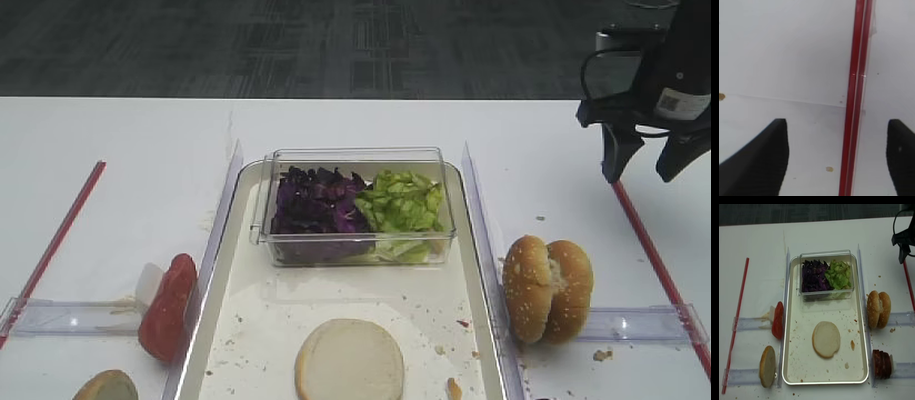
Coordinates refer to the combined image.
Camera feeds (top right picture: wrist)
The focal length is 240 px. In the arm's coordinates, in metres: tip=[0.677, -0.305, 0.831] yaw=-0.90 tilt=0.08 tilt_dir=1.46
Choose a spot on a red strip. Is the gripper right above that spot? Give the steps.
Red strip: at (858, 85)
Spot straight below the gripper: (842, 93)
Error right in the image ~ 0.012 m
Error up in the image ~ 0.007 m
Image right, in the arm's axes = (cos(yaw), sin(yaw)) = (cos(-0.90), sin(-0.90)) = (0.622, -0.783)
Image up, in the arm's axes = (-sin(yaw), cos(yaw)) = (0.783, 0.622)
Move = error right * image right + error up * image up = 0.012 * (0.622, -0.783) + 0.007 * (0.783, 0.622) = (0.013, -0.005) m
New position = tip + move = (0.677, -0.305) + (0.013, -0.005) = (0.690, -0.310) m
Distance to move = sqrt(0.013**2 + (-0.005)**2) = 0.014 m
Lined up (within 0.02 m)? 0.014 < 0.02, so yes
